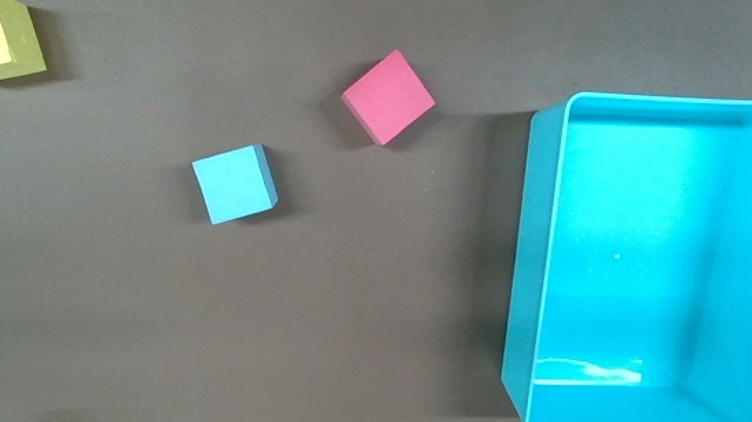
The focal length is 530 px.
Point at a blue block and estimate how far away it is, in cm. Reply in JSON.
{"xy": [237, 183], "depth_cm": 48.4}
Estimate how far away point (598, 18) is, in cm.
51.8
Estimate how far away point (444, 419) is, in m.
0.615
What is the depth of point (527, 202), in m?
0.539
